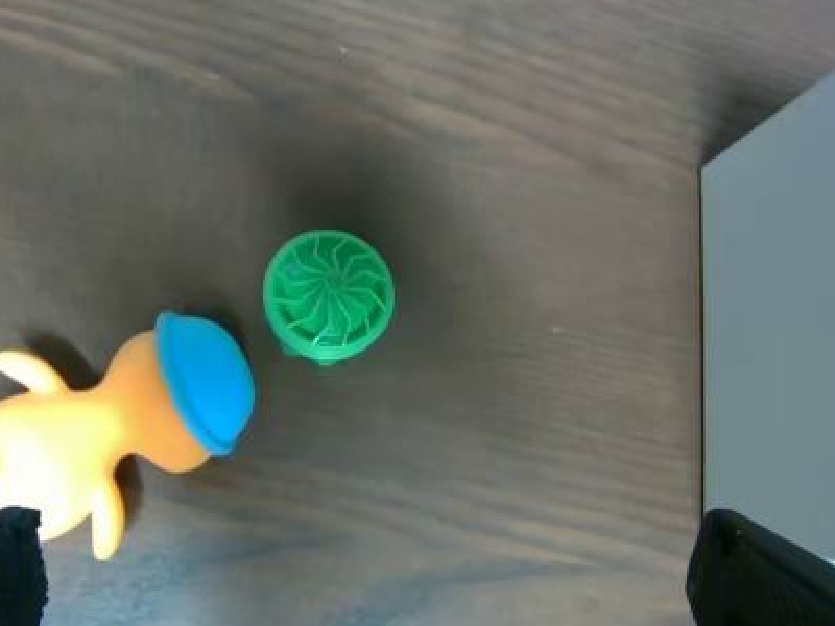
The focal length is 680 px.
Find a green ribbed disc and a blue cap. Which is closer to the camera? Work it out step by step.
Green ribbed disc: at (328, 293), depth ≈ 26.3 cm
Blue cap: at (207, 382), depth ≈ 23.0 cm
Comparison: 23.0 < 26.3
Closer: blue cap
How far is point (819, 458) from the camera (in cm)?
23.5
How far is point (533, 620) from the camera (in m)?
0.270
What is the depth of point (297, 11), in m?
0.328
